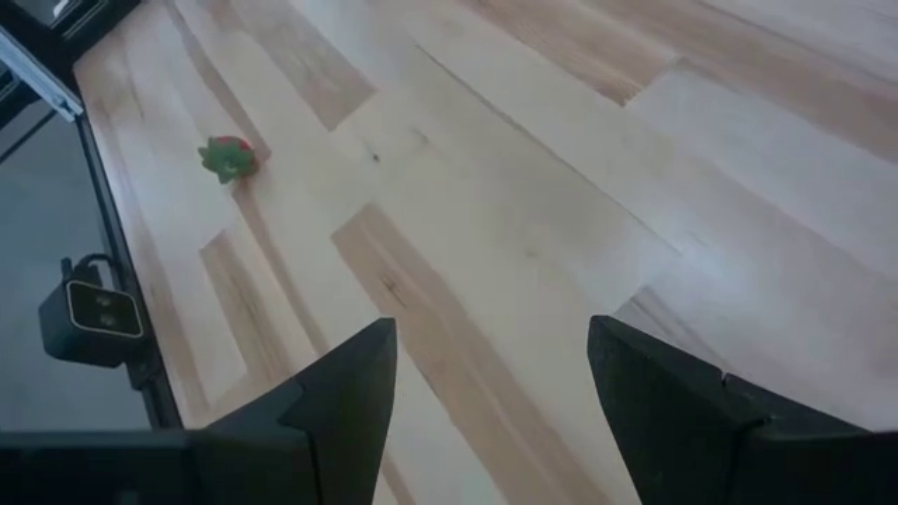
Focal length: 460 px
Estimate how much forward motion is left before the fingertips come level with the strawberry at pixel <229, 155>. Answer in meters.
0.234 meters
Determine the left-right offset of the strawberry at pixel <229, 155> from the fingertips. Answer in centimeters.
left by 17.0 centimeters
